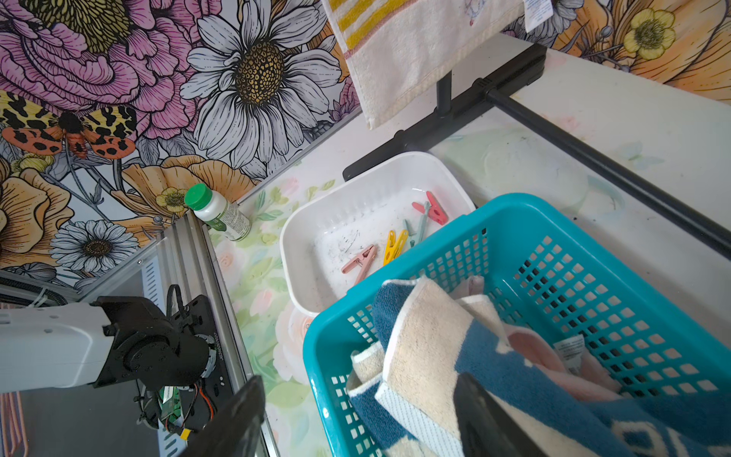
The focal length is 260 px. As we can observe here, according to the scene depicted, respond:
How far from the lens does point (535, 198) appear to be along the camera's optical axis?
0.777ft

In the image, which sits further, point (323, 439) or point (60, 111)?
point (60, 111)

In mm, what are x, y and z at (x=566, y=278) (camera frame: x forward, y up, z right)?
(232, -34, 189)

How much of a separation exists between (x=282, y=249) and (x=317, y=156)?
9.07 inches

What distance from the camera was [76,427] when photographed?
39.4 centimetres

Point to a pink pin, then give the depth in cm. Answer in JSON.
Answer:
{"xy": [360, 261], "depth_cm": 37.2}

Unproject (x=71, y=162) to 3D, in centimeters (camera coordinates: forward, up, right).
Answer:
(40.2, 11.2, -45.2)

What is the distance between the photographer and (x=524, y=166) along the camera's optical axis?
0.373m

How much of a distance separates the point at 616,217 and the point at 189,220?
27.68 inches

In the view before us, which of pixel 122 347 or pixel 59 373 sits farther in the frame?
pixel 122 347

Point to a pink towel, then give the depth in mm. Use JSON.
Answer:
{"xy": [529, 348], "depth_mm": 226}

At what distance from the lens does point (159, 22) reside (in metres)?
0.360

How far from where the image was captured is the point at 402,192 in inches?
15.85

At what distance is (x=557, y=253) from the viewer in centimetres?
23.0

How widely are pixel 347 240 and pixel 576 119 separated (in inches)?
15.18

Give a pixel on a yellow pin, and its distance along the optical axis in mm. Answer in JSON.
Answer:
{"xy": [393, 245], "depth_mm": 367}

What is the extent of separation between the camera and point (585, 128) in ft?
1.225

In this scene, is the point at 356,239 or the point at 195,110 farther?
the point at 195,110

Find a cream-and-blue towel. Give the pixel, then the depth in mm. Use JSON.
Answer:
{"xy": [427, 341], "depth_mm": 197}

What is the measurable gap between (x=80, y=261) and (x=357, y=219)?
0.547 meters

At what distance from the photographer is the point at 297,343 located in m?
0.354
